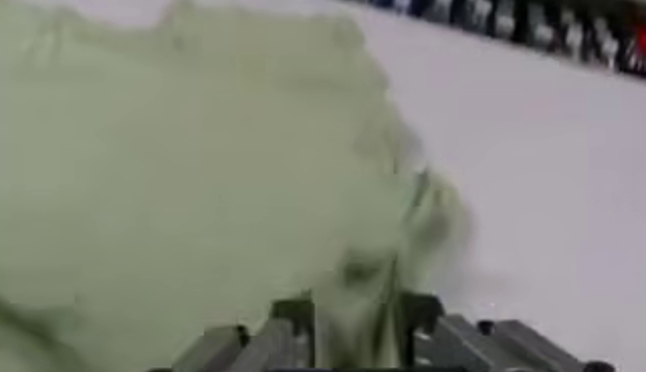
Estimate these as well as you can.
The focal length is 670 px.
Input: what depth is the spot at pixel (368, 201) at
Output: 38.5 centimetres
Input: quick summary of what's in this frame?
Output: A blurry wrist-camera view of a crumpled pale green cloth on a white surface, with the dark gripper fingers at the bottom edge and a row of dark and light items along the top right.
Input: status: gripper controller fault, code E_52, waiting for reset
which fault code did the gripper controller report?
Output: E_52
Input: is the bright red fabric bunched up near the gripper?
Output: The fabric is pale green, not red.
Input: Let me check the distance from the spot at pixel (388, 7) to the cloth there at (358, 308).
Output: 116.4 centimetres
